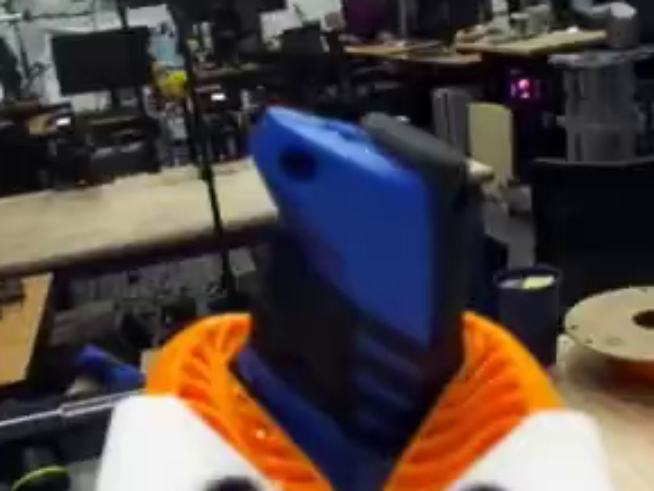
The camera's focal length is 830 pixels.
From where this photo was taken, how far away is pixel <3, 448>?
around 27.9 centimeters
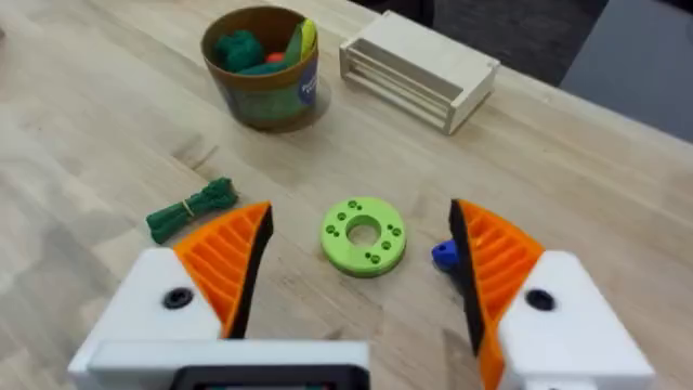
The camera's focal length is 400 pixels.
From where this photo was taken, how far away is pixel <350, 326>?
around 38.0 centimeters
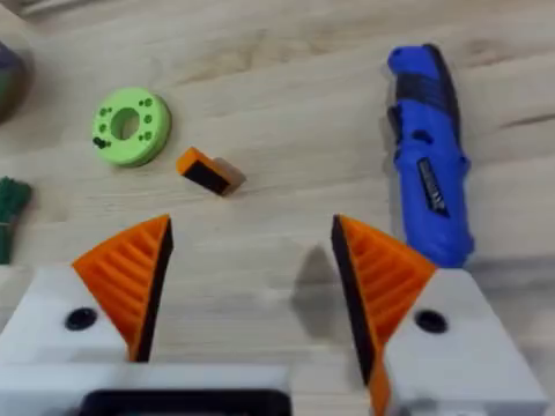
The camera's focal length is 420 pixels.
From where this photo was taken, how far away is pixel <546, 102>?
around 37.0 centimeters
